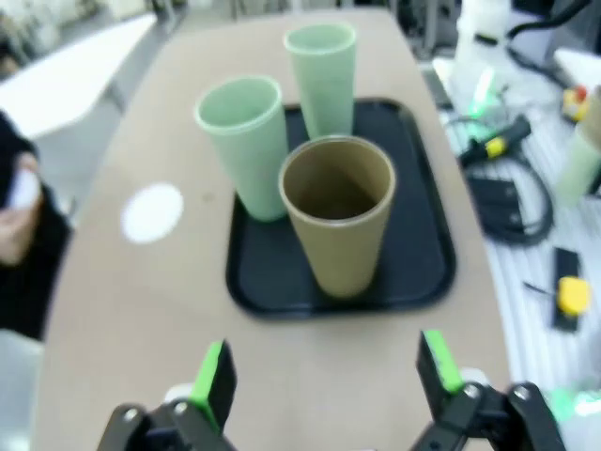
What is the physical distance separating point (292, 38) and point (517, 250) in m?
0.495

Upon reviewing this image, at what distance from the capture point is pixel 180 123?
22.51 inches

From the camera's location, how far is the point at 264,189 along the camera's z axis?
1.248 feet

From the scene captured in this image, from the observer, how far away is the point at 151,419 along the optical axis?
8.2 centimetres

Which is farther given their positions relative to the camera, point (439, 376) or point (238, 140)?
point (238, 140)

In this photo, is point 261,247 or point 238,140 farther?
point 261,247

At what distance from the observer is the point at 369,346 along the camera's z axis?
1.106ft

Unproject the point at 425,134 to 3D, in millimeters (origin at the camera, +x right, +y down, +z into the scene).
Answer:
(190, -145, 479)

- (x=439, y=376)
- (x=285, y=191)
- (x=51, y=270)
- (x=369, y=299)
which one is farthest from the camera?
(x=51, y=270)

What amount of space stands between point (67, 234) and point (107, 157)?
0.801ft

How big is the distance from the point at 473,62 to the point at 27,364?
2094 mm

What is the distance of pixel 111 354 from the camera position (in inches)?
14.32

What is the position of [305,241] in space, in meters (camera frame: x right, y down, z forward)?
(0.005, 0.009, 0.273)

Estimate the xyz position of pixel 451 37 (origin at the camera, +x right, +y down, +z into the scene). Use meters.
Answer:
(1.202, -1.536, 2.228)

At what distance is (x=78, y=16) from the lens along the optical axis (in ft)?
11.574

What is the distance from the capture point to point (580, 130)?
434 millimetres

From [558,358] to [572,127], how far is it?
608 mm

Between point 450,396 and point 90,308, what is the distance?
45.8 cm

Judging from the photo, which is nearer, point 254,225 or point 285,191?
point 285,191

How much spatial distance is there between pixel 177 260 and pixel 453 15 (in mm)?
3065

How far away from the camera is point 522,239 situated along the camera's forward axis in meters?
0.513

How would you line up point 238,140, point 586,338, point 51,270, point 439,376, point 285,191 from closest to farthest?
point 439,376 < point 285,191 < point 238,140 < point 586,338 < point 51,270

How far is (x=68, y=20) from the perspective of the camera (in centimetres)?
352.4
